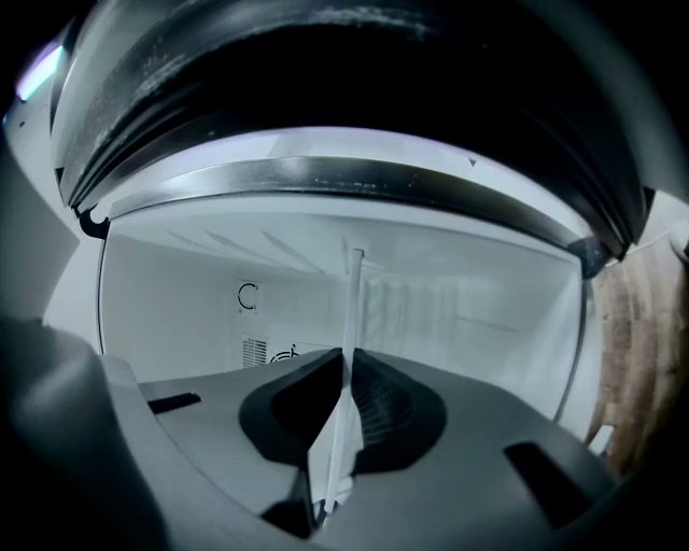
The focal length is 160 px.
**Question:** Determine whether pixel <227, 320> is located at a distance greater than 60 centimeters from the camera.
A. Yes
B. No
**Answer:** B. No

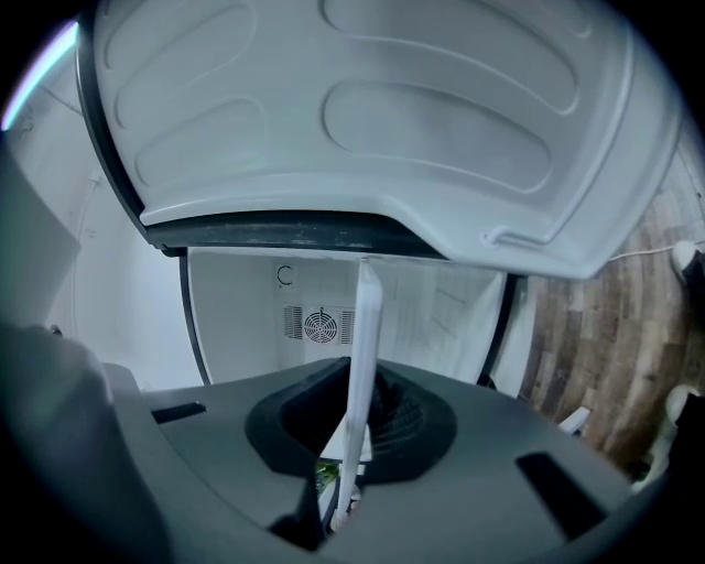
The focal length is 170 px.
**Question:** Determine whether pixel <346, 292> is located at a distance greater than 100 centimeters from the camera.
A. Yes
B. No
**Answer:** B. No

